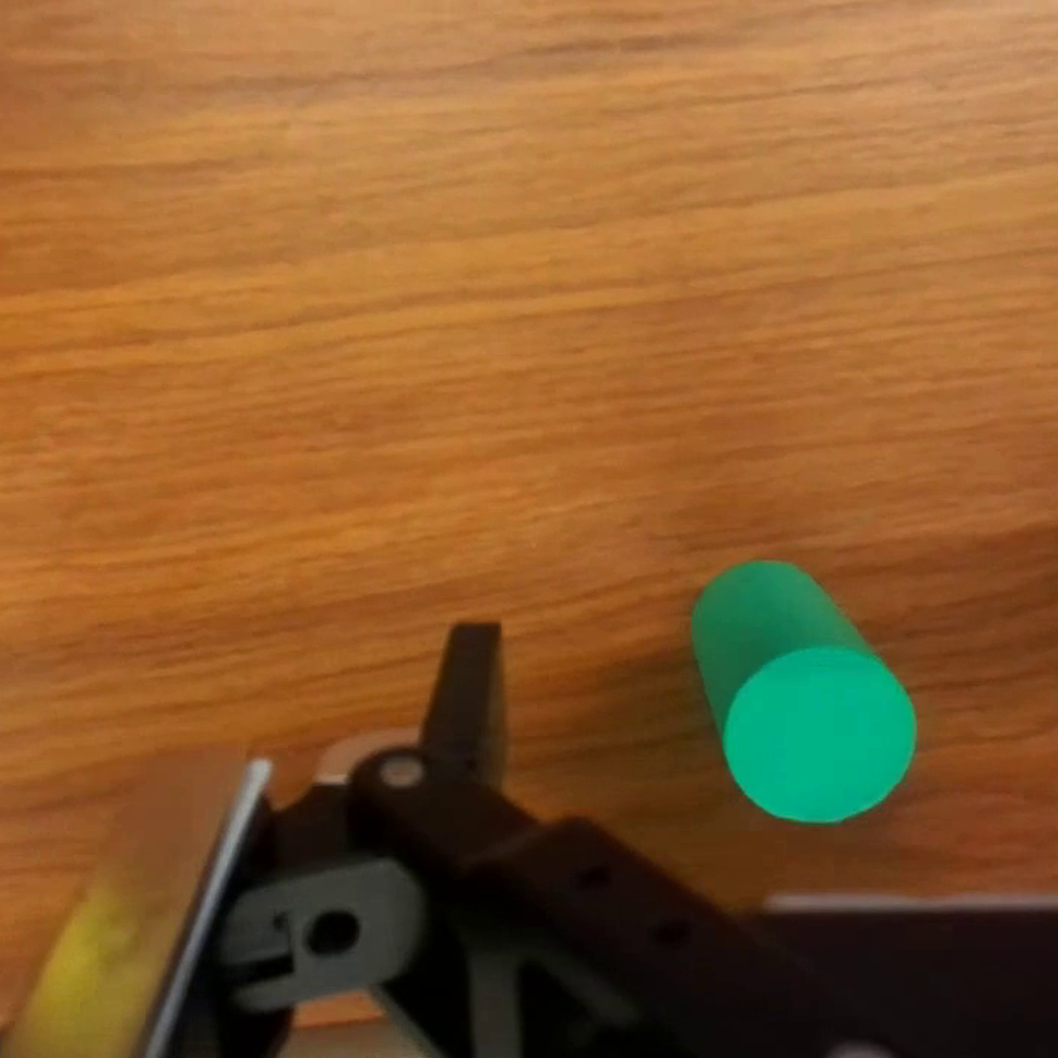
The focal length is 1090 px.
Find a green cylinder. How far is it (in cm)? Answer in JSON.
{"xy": [815, 714], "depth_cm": 17.4}
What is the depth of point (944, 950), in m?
0.091
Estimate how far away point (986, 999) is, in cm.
8.6
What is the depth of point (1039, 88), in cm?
20.9
